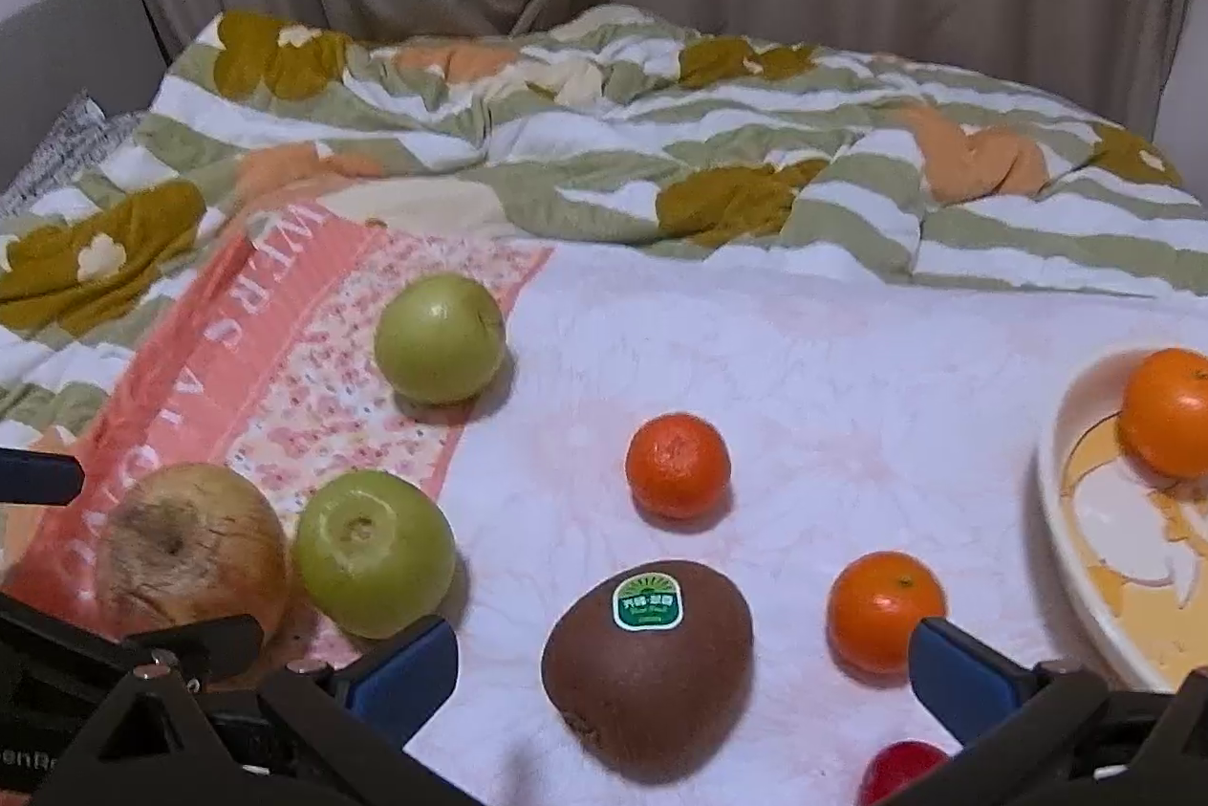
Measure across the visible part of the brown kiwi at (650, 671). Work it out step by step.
True size ≈ 6.1 cm
Edges: (577, 735), (742, 594)
Size in the image = √((742 - 577)² + (735 - 594)²) = 217 px
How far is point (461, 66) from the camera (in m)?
0.920
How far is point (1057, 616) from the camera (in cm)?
22.6
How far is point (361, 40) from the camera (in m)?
1.147
